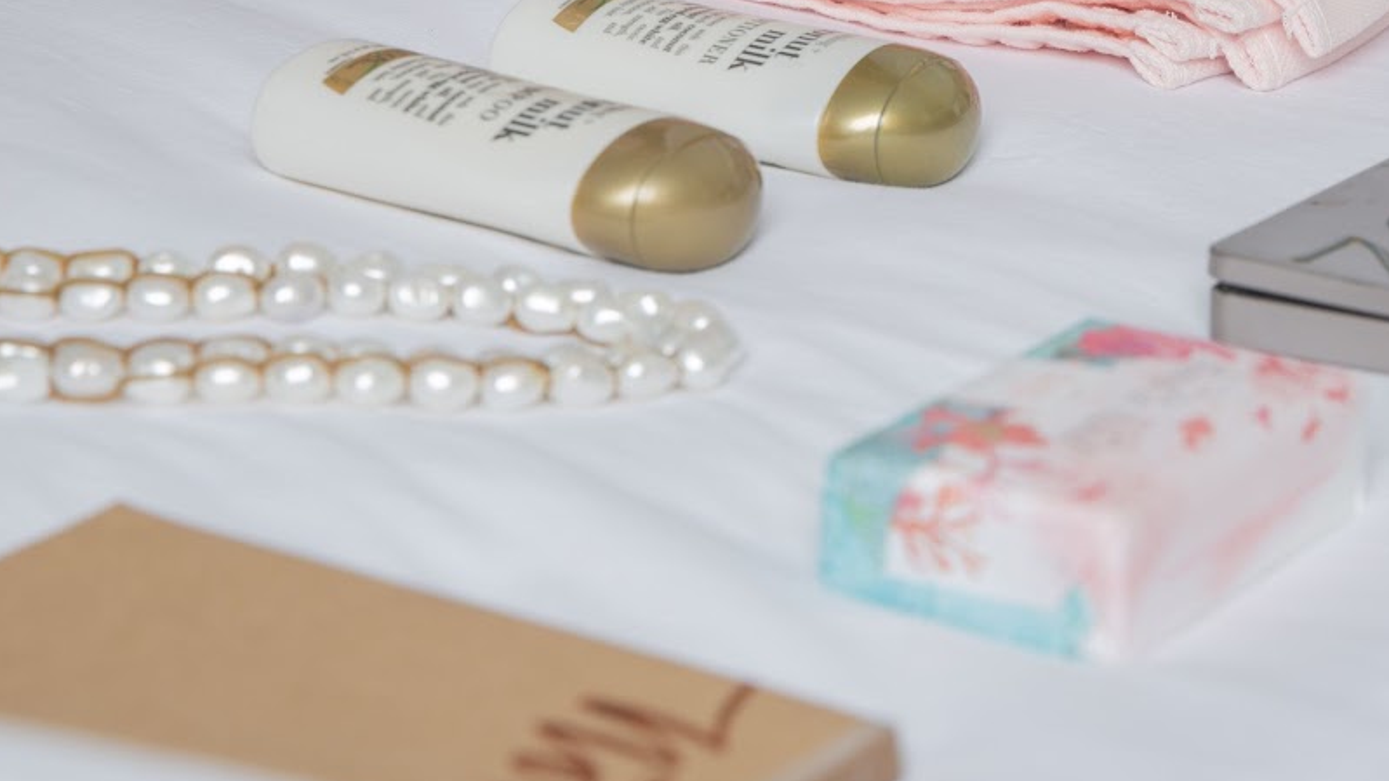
| pixel (x=565, y=333) camera distance (m) | 1.041 |
| the pink floral packaging camera distance (m) | 0.908 |
| the white lotion bottle seen at (x=506, y=157) camera distance (m) | 1.085 |
| pixel (x=150, y=80) camera distance (m) | 1.202 |
| pixel (x=1085, y=628) camera distance (m) | 0.908 |
| pixel (x=1165, y=411) camera distance (m) | 0.937 |
